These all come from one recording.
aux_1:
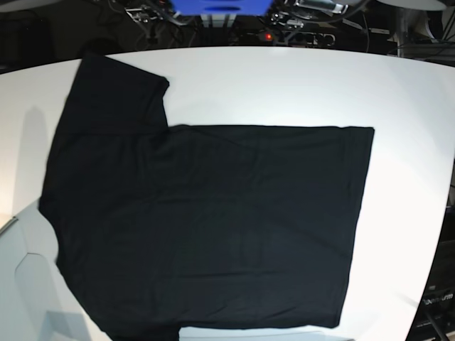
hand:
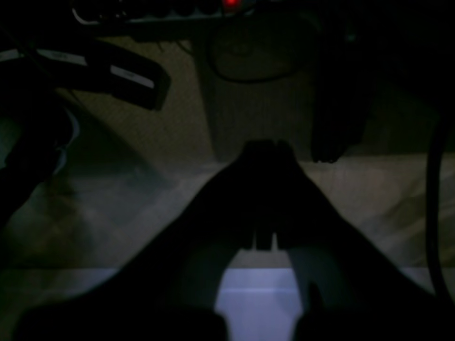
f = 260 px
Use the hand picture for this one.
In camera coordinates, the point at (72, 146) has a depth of 0.75 m.
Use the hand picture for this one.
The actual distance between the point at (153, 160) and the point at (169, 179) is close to 0.07 m.
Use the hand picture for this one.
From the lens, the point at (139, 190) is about 0.83 m away.
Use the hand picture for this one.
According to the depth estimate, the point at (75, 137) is 0.73 m from the camera.
